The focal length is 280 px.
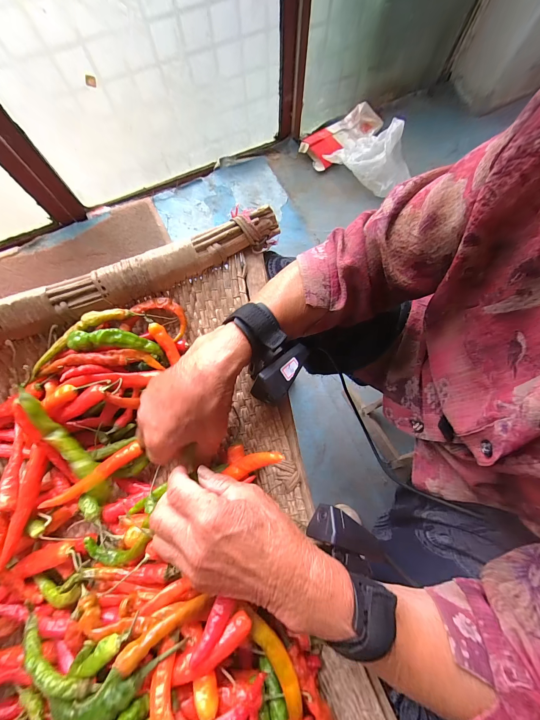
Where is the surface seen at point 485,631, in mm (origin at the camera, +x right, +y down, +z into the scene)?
(164, 206, 215)

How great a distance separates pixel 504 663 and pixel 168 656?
23.7 cm

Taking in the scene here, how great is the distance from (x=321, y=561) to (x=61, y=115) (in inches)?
46.72

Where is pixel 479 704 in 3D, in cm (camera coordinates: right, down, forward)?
(14.2, 23.4, 19.2)

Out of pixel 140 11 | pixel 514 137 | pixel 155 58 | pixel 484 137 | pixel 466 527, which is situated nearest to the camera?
pixel 514 137

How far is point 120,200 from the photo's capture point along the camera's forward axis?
1.04 metres

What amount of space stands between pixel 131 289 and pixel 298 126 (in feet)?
3.47

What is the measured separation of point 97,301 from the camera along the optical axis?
302mm

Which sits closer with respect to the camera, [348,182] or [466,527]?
[466,527]

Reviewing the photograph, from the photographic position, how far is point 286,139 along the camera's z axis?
1031mm

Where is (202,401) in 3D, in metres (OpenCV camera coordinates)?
(-0.055, 0.034, 0.232)

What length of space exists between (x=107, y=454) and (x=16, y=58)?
3.187ft

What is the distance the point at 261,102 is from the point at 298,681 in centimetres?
125.8

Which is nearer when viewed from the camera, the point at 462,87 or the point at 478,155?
the point at 478,155

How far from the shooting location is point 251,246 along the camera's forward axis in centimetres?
32.4

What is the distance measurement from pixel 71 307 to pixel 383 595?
0.38 meters

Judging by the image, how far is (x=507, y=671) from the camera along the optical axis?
196mm

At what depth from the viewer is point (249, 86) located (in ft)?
2.76

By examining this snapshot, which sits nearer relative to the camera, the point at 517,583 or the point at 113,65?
the point at 517,583

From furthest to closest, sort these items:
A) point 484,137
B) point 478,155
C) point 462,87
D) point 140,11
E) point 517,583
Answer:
1. point 484,137
2. point 462,87
3. point 140,11
4. point 517,583
5. point 478,155

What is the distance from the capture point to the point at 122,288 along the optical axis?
11.89 inches

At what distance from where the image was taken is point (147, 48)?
74.4 centimetres

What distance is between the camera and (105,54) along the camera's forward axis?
722 millimetres
